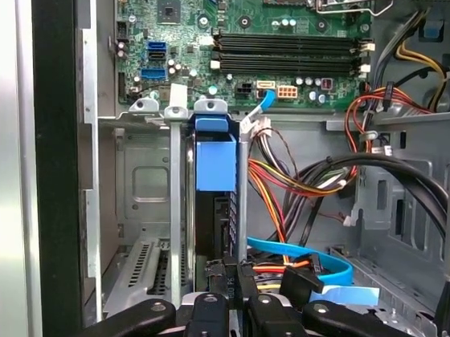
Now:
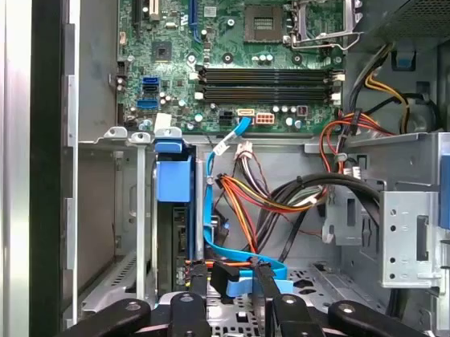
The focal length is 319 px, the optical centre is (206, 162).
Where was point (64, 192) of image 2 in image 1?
[83, 180]
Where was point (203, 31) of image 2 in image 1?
out of view
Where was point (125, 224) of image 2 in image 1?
[128, 210]
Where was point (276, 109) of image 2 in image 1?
[299, 81]
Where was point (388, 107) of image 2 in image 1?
[412, 81]
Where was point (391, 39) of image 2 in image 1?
[425, 5]
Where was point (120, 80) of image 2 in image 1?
[121, 45]
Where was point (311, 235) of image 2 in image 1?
[329, 218]
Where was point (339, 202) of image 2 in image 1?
[369, 184]
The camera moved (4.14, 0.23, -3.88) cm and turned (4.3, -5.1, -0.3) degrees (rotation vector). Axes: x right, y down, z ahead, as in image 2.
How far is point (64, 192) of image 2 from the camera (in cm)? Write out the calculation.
In image 1: (83, 180)
Lens distortion: small
Without the rotation = (83, 180) rotated by (-4.3, 5.1, 0.3) degrees = (114, 203)
Shift in x = 114 - 64 = 50 px
Pixels from centre = 114 - 206 = -92 px
Depth = (focal length * move right - pixels from centre * move ahead) / shift = (319 * 4.14 - (-92) * (-3.88)) / 50 = (1320.66 - 356.96) / 50 = 963.7 / 50 = 19.3 cm
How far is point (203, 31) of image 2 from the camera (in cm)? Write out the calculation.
In image 1: out of view, so can't triangulate
Depth by eye: about 33.4 cm
